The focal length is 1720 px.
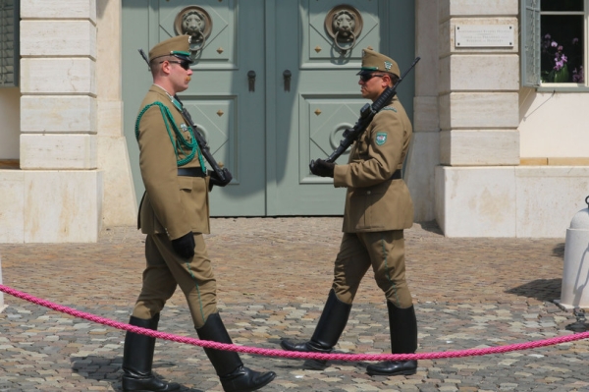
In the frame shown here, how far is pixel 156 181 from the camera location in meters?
8.22

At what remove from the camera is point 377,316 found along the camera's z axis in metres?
11.6

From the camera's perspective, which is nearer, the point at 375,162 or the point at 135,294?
the point at 375,162

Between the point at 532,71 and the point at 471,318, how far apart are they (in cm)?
797

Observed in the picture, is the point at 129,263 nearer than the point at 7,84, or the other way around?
the point at 129,263

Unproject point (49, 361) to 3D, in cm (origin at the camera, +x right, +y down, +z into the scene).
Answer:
(-137, 92, 958)

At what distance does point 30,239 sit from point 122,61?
9.60 feet

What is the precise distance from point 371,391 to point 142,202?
149cm

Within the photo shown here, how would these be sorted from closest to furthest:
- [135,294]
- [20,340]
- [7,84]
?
[20,340], [135,294], [7,84]

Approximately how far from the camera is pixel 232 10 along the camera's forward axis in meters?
20.0

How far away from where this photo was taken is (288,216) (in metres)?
20.2

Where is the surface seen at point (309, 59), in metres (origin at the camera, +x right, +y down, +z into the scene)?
(0.18, -1.59, 20.02)

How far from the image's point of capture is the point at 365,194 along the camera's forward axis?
31.0 ft

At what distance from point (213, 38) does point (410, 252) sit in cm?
447

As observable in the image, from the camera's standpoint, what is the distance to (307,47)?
19980 millimetres

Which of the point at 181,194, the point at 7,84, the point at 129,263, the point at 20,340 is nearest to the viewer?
the point at 181,194

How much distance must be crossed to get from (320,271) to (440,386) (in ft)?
20.1

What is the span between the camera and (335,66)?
20017 mm

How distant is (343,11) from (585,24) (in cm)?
280

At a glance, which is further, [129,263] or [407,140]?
[129,263]

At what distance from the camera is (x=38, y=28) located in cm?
1818

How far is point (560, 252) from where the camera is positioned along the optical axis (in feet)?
54.7

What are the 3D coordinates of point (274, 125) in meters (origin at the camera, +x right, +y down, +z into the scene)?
(-0.23, -0.82, 19.96)
